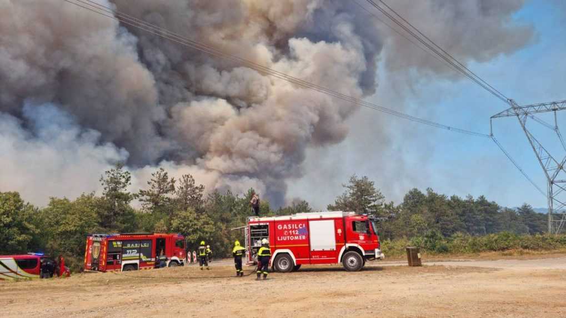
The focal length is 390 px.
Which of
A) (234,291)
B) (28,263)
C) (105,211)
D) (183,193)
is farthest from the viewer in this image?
(183,193)

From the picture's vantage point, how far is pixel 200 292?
13227 millimetres

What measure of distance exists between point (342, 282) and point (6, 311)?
10.4 metres

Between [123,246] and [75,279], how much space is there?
747 centimetres

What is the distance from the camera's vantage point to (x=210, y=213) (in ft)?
194

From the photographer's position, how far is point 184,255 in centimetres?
3034

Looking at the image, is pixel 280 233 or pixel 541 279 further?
pixel 280 233

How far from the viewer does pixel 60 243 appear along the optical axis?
39.2 m

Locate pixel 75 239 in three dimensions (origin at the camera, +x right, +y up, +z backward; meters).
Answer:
(-21.09, -8.20, -39.84)

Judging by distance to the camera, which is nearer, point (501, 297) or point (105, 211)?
point (501, 297)

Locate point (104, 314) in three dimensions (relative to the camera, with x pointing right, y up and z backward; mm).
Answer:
(-4357, -3800, -9562)

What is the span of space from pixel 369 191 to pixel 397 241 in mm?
26464

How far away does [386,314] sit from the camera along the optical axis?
8.42 meters

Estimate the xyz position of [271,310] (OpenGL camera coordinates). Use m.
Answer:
(-0.28, -3.66, -9.45)

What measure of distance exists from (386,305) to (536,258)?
23014 millimetres

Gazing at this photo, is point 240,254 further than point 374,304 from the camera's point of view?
Yes

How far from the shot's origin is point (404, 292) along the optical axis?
11.6 metres

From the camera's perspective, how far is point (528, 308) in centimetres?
882

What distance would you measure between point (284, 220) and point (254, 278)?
3698mm

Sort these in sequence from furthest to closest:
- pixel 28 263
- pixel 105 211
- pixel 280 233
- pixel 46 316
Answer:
1. pixel 105 211
2. pixel 28 263
3. pixel 280 233
4. pixel 46 316

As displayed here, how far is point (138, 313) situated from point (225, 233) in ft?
160

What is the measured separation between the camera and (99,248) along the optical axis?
1020 inches

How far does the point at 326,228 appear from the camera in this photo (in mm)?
19109
